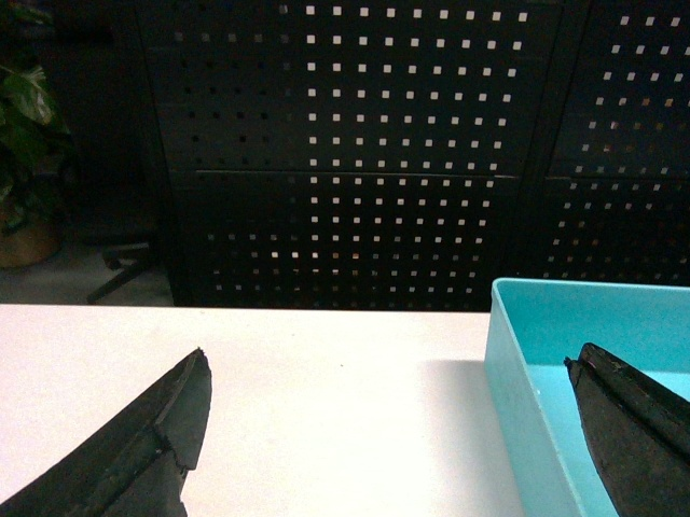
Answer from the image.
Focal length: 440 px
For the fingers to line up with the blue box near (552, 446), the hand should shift 108 mm right.
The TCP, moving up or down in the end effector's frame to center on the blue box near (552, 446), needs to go 150 mm down.
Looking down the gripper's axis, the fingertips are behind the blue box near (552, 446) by 91 mm.
